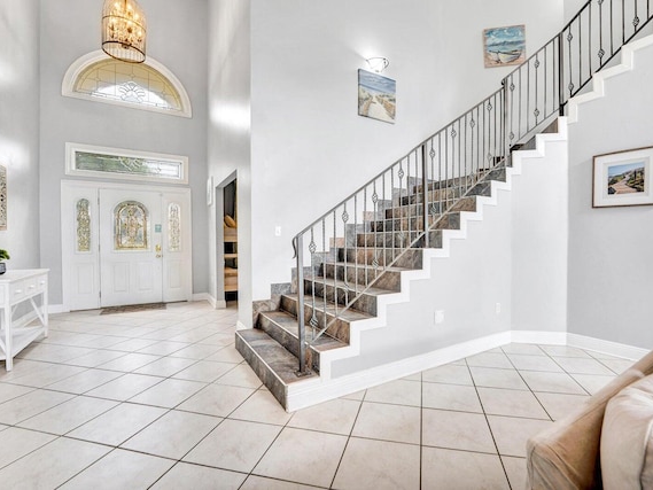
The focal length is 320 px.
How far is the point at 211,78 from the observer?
5.84 m

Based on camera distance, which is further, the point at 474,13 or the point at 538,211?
the point at 474,13

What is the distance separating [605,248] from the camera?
3.23 m

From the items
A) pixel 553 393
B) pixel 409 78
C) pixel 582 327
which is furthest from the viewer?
pixel 409 78

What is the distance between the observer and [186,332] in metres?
4.20

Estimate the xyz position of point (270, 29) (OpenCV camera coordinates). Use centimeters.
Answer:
(-63, -242, 362)

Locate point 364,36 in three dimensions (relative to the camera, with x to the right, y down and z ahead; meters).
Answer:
(0.50, -2.76, 4.25)

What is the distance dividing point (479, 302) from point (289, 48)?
3.52 meters

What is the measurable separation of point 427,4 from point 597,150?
3.34 metres

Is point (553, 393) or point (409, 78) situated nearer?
point (553, 393)

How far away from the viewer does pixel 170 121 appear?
612 cm

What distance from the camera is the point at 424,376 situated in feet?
9.13

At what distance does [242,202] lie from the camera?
387 cm

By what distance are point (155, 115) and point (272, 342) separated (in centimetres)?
515

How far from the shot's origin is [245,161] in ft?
12.4

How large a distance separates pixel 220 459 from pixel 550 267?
3.63 metres

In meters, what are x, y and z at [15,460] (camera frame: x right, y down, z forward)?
(-1.70, 1.18, 1.76)

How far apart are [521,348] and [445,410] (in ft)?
5.70

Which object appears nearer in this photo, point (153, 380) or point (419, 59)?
point (153, 380)

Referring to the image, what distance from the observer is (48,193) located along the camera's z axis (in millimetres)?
5279

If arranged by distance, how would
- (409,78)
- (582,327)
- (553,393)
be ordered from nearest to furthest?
(553,393) < (582,327) < (409,78)

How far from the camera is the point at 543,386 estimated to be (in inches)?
102

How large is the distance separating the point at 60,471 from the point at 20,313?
12.8 ft
